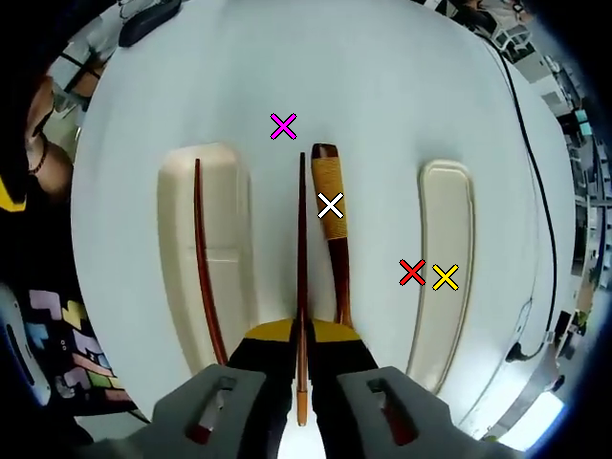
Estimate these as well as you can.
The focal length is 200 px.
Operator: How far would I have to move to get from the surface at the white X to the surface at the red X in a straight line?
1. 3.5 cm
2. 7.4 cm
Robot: 2.
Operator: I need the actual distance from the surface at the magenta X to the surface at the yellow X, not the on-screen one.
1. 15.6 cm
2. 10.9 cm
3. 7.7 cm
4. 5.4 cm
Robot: 1.
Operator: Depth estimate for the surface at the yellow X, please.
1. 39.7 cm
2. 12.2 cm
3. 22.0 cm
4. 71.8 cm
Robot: 2.
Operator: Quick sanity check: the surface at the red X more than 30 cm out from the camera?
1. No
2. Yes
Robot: 1.
